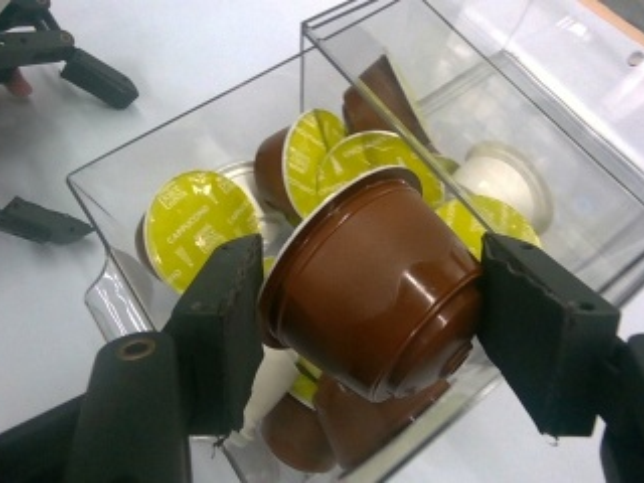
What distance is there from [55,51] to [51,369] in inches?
6.99

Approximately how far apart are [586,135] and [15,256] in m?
0.371

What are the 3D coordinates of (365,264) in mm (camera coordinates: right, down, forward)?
(8, 4, 84)

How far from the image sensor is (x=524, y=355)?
0.079 meters

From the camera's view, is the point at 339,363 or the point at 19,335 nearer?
the point at 339,363

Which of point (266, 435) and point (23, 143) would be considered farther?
point (23, 143)

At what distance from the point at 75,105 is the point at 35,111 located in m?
0.025

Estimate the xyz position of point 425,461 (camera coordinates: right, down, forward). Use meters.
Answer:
(0.051, 0.109, 0.214)

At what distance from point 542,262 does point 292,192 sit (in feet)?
0.381

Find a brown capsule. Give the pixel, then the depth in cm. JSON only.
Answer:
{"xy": [381, 288], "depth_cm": 8.3}

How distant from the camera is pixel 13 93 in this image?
267 mm

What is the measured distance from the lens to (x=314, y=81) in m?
0.198

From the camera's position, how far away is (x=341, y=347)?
85 millimetres

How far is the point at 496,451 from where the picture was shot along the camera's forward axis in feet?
0.712

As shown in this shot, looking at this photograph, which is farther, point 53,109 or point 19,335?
point 53,109

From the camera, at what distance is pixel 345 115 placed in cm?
20.9

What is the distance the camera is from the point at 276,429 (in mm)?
180

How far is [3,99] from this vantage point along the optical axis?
289mm
